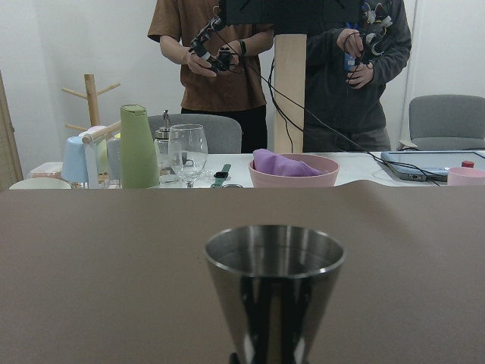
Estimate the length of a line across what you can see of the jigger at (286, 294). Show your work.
Real size ≈ 6.3 cm
Endpoints: (217, 294), (330, 294)
Size in the image = 330 − 217 = 113 px
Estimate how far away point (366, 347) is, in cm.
25.9
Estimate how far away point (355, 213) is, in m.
0.492
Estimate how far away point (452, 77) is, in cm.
239.3
